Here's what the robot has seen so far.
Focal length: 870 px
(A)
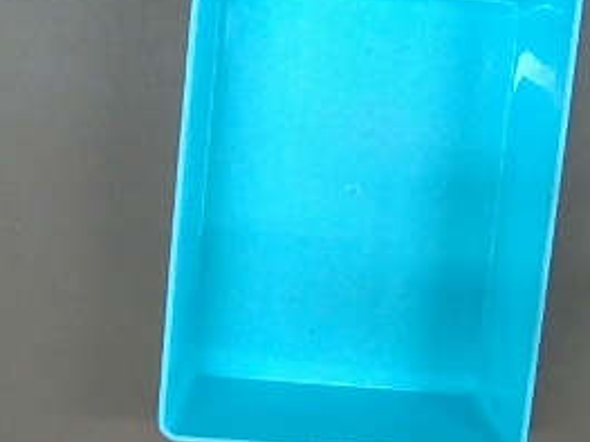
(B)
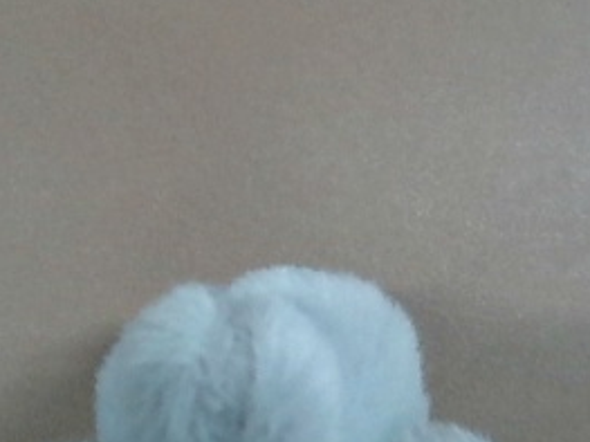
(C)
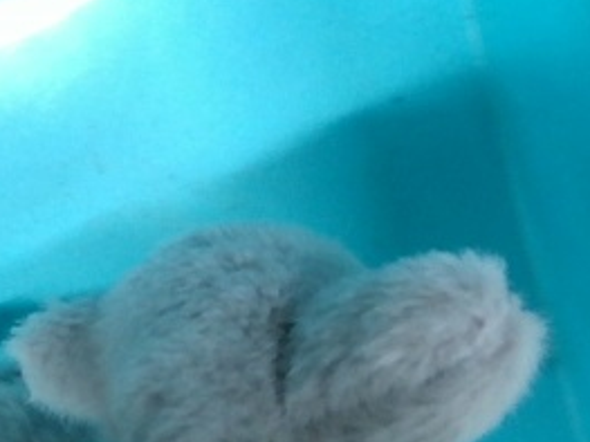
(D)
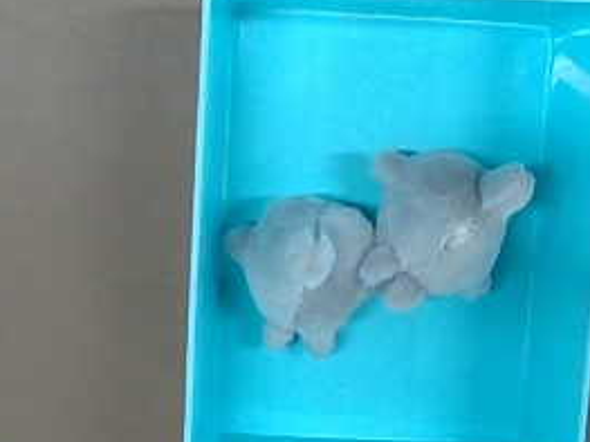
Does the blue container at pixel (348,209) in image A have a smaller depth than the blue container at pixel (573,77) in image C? no
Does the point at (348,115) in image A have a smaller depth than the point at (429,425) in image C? no
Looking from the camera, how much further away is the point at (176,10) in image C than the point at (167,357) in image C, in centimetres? 8.4 centimetres
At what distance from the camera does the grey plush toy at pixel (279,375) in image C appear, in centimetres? 13.3 centimetres
